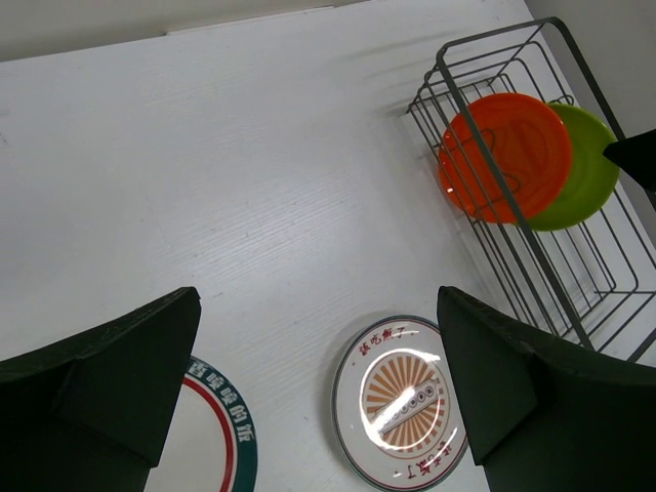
**If you use the orange plate at [525, 133] as a reference, is the rimmed plate at [397, 420] on the left or the right in the photo?**
Left.

**which direction should the gripper slide sideways so it gets farther from the lime green plate at [590, 183]?**
Left.

**Which way, up or down in the image, would the rimmed plate at [397, 420] have to slide to end up at the lime green plate at [590, 183]?**
Up.

**Would a 40 centimeters forward shift leave the gripper's fingertips beyond the lime green plate at [590, 183]? (Y/N)**
Y.

**To reach the rimmed plate at [397, 420] in this image, which way should the orange plate at [525, 133] go vertically?**
Down.

